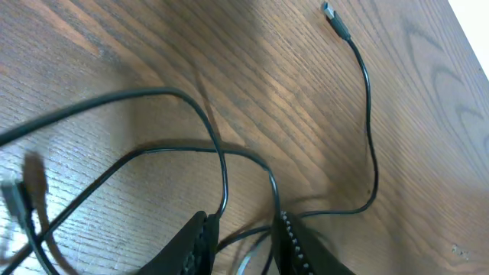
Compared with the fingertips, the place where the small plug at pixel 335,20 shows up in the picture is higher.
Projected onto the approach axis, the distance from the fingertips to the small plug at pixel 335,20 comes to 21.6 cm.
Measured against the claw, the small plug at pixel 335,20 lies right.
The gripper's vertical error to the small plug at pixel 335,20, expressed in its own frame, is 6.9 cm up.
